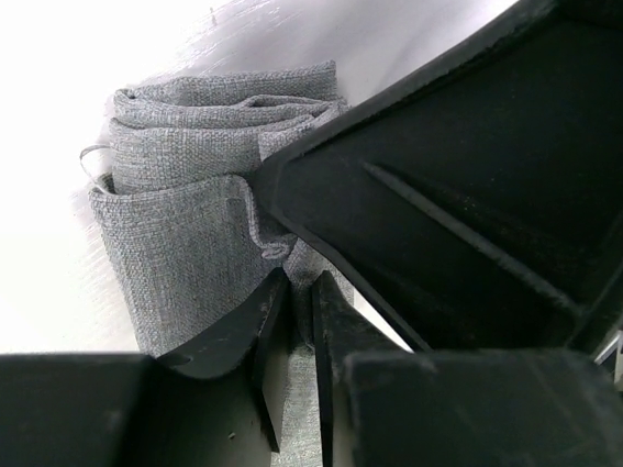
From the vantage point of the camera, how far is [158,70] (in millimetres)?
126

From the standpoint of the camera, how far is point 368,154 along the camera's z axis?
88 mm

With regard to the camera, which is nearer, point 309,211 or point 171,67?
point 309,211

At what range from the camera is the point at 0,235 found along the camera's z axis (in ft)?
0.402

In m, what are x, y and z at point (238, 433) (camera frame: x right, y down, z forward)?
(-0.011, 0.029, 0.063)

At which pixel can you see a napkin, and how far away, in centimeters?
[185, 234], 12.9 centimeters

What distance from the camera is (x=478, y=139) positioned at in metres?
0.074

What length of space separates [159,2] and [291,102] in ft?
0.151

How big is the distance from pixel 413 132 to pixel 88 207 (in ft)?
0.330

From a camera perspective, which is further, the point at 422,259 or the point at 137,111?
the point at 137,111

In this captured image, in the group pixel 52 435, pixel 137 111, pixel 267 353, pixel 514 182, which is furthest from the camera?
pixel 137 111

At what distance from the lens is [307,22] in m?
0.140

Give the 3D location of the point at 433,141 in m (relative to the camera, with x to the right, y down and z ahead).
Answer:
(0.023, -0.017, 0.079)

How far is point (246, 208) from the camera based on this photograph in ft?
0.438

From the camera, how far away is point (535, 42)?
0.065 m

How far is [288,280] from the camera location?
136 millimetres

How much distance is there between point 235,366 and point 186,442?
0.017m

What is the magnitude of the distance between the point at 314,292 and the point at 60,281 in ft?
0.261
